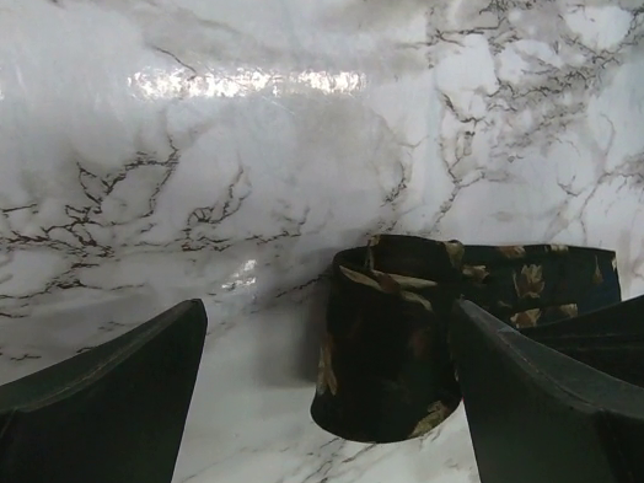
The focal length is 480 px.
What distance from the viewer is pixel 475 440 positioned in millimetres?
122

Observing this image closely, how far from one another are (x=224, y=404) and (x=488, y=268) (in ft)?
0.488

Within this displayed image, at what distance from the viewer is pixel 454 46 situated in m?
0.222

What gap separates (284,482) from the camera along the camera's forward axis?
0.211 m

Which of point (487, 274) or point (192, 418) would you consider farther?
point (487, 274)

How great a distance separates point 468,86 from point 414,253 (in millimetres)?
100

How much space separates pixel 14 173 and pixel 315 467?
169mm

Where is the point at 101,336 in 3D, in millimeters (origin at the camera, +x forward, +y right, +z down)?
(159, -72, 31)

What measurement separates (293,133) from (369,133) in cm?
3.7

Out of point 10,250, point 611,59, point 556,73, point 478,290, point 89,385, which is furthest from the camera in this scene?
point 611,59

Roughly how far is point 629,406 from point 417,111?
171mm

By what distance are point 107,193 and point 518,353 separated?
0.417 feet

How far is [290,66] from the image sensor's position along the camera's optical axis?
0.588 ft

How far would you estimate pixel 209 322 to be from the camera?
0.587 ft

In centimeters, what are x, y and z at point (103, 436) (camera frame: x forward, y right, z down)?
(9.0, -4.0, 3.6)

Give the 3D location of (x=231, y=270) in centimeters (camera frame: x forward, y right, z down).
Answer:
(18.0, -3.3, 1.1)

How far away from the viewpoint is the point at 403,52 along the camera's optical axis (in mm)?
206

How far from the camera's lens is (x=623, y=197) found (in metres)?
0.335

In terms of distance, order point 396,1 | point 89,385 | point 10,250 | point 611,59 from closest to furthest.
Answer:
point 89,385 → point 10,250 → point 396,1 → point 611,59

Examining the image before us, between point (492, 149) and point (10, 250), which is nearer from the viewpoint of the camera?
point (10, 250)

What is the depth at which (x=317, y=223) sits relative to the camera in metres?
0.197

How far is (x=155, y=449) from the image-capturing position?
0.371 feet

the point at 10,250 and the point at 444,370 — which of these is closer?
the point at 10,250
